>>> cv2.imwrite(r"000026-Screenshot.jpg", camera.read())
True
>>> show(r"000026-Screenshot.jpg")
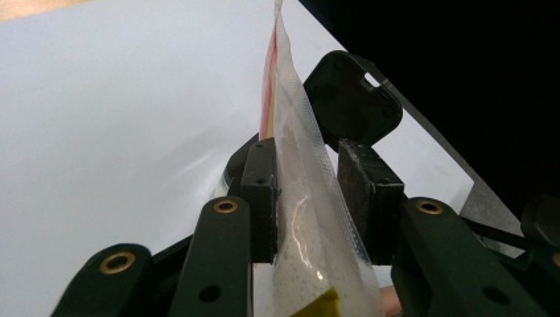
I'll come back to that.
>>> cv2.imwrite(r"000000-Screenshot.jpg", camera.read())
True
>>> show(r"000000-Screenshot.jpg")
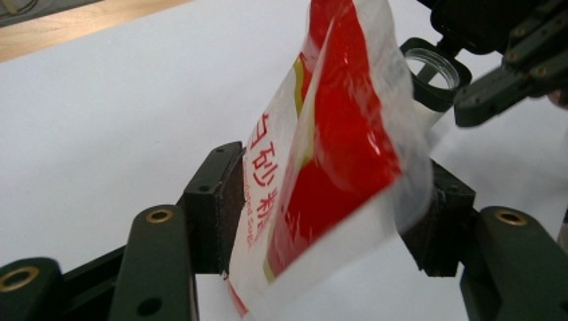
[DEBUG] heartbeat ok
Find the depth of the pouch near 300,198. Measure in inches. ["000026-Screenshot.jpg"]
About 3.3 inches
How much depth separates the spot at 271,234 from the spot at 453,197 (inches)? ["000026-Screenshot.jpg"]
About 13.1 inches
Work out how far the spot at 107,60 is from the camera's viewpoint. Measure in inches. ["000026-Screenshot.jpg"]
About 11.9 inches
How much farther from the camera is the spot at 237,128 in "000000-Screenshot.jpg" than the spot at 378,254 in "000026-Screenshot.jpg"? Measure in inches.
8.2 inches
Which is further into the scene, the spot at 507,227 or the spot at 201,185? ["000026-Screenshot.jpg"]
The spot at 507,227
